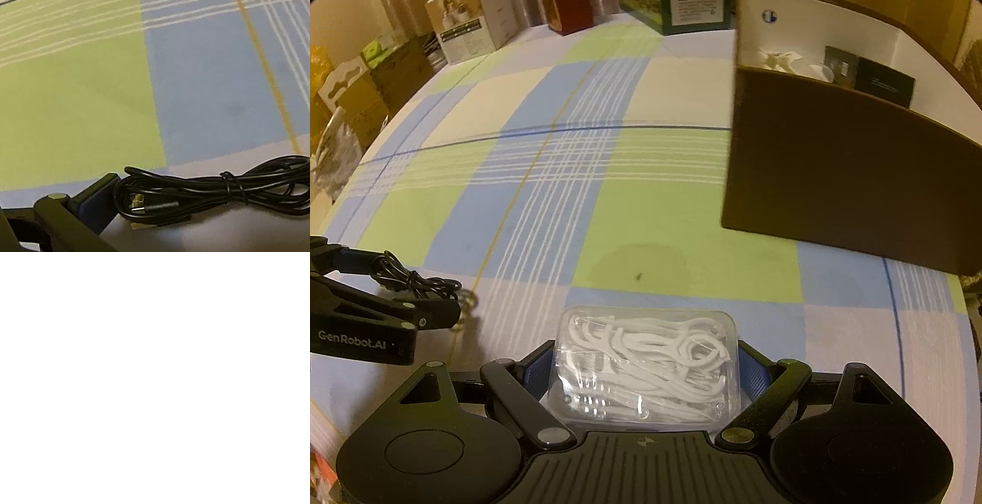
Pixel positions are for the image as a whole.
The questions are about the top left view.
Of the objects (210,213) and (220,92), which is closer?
(210,213)

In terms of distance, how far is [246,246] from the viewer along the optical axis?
0.505 ft

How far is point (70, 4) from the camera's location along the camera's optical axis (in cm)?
24.6

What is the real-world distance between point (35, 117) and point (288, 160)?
157 millimetres

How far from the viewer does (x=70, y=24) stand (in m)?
0.237

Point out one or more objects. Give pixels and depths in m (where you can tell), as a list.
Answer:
- coiled black cable (267,171)
- plaid tablecloth (53,105): 0.211 m

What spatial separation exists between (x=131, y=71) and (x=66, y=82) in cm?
4.6

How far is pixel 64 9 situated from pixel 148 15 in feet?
0.236

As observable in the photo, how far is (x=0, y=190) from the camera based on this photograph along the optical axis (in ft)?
0.643

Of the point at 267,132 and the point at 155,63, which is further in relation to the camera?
the point at 155,63

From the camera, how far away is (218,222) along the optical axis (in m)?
0.161

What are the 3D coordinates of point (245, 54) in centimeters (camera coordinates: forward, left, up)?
(19.6, -5.5, 4.4)

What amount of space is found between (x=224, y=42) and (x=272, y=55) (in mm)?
32

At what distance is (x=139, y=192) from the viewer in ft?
0.470

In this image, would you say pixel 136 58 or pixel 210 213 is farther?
pixel 136 58

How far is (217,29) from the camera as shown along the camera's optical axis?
8.19 inches

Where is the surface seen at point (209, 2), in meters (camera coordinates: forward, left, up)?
(0.219, -0.036, 0.086)

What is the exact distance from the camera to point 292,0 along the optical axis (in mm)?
205
